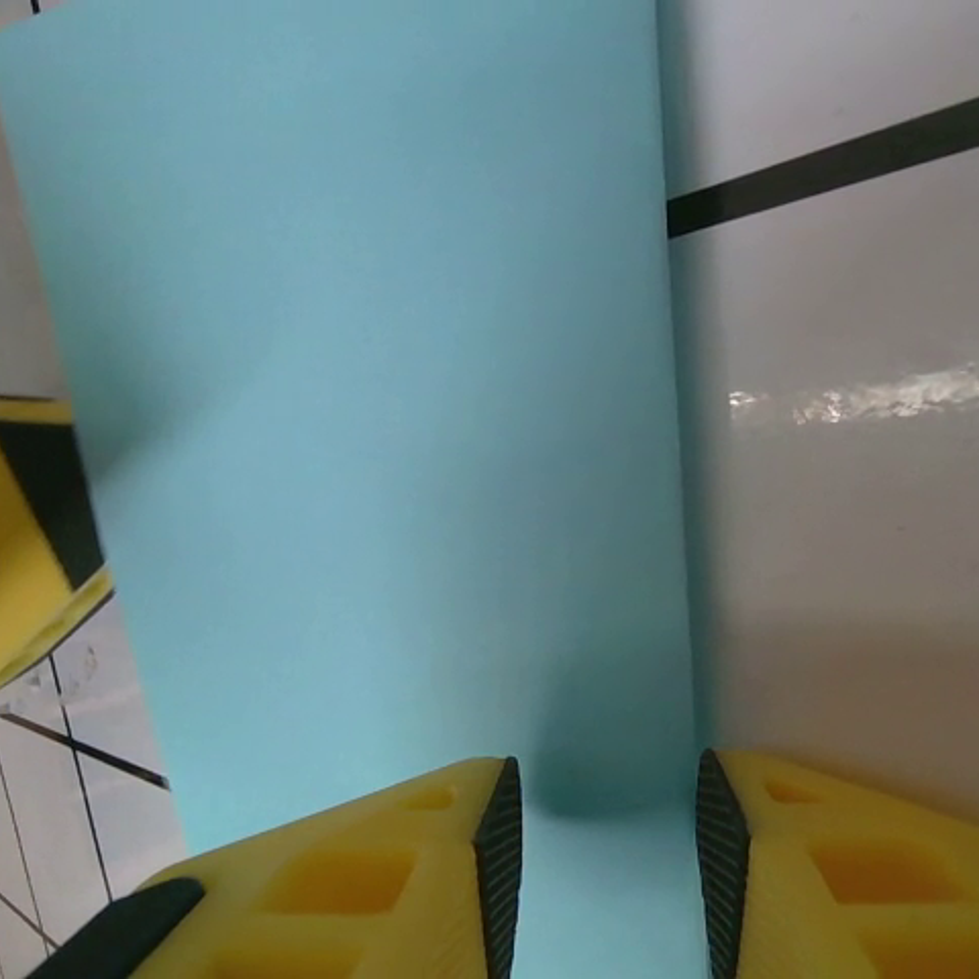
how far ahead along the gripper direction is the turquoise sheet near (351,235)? About 32 mm.
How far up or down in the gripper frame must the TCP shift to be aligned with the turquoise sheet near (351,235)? 58 mm up.
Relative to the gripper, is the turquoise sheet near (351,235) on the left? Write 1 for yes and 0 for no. 1
